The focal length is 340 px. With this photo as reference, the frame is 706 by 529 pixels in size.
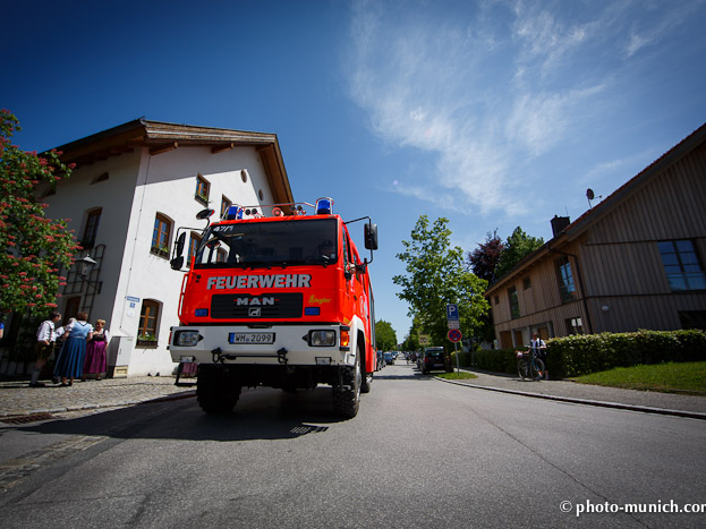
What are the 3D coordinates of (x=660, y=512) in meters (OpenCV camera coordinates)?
(1.70, 1.38, 1.95)

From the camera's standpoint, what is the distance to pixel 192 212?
44.9 ft

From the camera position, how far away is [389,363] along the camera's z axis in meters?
47.6

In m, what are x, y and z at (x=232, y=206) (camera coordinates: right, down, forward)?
(-1.93, -0.92, 5.32)

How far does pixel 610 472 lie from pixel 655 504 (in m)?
0.56

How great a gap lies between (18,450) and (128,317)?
8.46 m

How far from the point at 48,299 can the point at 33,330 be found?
380 centimetres

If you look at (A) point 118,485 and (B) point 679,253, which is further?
(B) point 679,253

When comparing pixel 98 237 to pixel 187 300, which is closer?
pixel 187 300

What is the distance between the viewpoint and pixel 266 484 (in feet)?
7.44

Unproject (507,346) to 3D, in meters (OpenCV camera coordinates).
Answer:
(11.07, 5.90, 24.93)

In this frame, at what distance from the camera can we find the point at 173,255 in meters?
5.00

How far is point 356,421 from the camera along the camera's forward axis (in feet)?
14.6

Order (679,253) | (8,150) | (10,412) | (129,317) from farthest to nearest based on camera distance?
1. (679,253)
2. (129,317)
3. (8,150)
4. (10,412)

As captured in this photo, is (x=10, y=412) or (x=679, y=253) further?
(x=679, y=253)

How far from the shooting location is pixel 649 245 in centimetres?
1504

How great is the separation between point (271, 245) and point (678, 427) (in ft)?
18.4

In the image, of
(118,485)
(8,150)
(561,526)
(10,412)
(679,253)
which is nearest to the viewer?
(561,526)

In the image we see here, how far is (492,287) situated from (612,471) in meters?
24.3

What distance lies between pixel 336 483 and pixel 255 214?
160 inches

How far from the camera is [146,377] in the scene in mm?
10472

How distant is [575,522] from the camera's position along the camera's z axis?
1.78m

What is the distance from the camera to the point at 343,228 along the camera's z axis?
16.5 ft
